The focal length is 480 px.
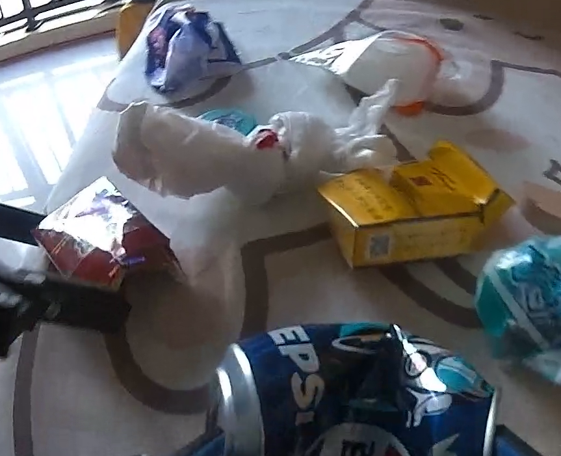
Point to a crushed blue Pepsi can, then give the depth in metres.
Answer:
[357,442], 0.114 metres

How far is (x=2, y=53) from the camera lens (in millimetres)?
2001

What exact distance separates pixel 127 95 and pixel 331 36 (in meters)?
0.20

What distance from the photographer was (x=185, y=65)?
0.37 meters

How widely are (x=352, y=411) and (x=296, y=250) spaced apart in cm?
14.5

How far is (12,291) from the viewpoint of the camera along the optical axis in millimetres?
147

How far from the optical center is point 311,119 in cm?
28.2

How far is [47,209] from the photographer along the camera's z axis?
1.007 feet

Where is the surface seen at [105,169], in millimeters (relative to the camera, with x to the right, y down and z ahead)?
(-123, -44, 324)

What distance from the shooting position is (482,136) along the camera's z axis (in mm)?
325

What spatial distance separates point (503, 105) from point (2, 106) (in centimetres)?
192.9

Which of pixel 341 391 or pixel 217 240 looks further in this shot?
pixel 217 240

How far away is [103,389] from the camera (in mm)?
209

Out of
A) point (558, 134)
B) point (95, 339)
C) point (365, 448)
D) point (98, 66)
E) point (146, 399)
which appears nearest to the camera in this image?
point (365, 448)

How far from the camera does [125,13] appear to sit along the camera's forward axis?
1418mm

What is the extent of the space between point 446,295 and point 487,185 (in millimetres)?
62

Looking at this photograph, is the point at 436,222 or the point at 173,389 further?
the point at 436,222

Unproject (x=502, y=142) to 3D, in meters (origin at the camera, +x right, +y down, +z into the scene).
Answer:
(0.155, -0.066, 0.319)
